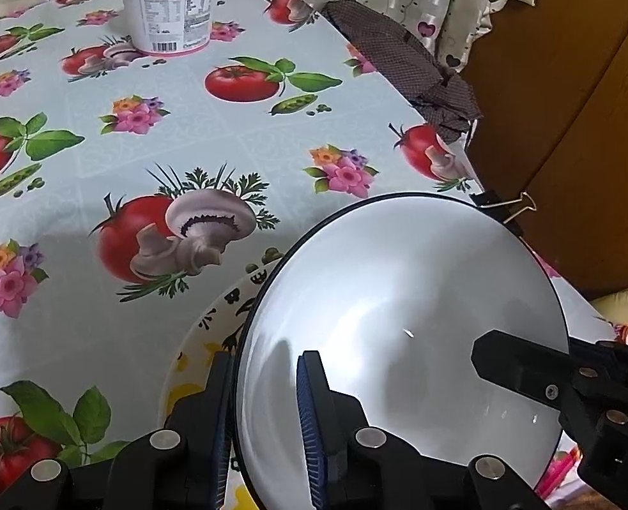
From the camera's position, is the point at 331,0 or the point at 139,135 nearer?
the point at 139,135

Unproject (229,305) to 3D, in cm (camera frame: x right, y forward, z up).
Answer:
(-3.6, 16.6, -2.2)

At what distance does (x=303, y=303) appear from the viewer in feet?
0.422

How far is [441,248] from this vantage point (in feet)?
0.464

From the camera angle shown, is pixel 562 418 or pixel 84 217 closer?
pixel 562 418

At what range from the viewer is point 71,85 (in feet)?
0.981

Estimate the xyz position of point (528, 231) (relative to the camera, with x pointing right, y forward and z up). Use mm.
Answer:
(586, 953, 66)

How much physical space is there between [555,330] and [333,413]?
94 millimetres

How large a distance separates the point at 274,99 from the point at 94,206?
18.3 cm

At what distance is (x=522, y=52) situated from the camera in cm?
74.8

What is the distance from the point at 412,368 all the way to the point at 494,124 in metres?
0.957

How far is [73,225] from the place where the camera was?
8.67 inches

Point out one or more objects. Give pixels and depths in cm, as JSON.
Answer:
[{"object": "big white bowl", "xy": [400, 346], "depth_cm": 15.3}, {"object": "tablecloth", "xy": [61, 192], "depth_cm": 23.1}]

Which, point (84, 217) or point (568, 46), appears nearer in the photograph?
point (84, 217)

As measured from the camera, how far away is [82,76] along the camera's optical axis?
12.18 inches

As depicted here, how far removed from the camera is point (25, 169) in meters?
0.236

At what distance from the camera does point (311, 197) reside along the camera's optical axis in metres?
0.274

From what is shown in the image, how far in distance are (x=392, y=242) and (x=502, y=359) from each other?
0.194 ft
